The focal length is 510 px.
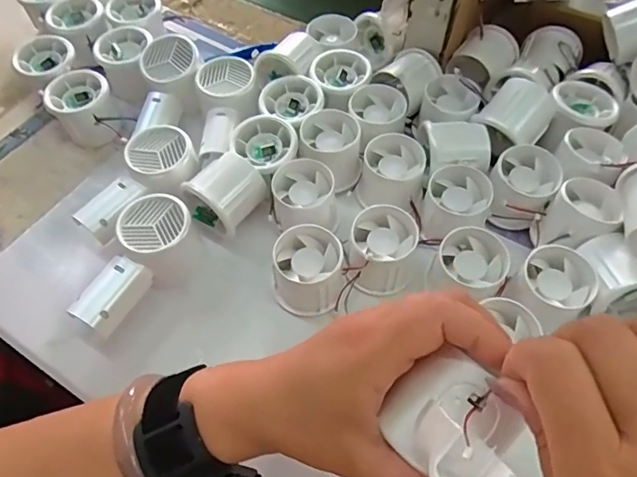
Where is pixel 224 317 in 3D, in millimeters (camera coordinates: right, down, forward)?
(-77, 65, 415)

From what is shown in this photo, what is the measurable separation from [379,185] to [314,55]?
0.15 m

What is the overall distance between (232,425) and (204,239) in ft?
0.68

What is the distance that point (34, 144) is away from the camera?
19.48 inches

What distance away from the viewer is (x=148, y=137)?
43.4 centimetres

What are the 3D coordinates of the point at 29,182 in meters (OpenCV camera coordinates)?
(-0.267, -0.052, 0.470)

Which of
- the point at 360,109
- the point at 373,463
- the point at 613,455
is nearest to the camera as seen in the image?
the point at 613,455

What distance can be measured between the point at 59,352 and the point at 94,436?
0.14 m

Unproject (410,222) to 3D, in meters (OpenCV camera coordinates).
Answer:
(0.070, -0.013, 0.388)

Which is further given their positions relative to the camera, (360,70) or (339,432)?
(360,70)

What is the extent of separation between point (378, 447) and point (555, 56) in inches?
16.41

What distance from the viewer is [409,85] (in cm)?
46.2

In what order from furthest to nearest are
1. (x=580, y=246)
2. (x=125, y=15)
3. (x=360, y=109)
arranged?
(x=125, y=15) → (x=360, y=109) → (x=580, y=246)

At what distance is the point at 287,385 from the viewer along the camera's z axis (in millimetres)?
240

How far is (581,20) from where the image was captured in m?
0.49

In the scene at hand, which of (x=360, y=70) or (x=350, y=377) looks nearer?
(x=350, y=377)

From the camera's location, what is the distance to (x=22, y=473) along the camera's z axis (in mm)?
264

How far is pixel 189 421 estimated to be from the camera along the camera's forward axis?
252mm

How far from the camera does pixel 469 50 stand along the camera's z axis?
0.49 meters

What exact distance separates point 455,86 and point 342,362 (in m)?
0.33

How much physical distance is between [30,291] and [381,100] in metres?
0.34

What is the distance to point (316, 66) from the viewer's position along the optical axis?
0.48m

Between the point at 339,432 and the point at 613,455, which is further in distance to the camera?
the point at 339,432
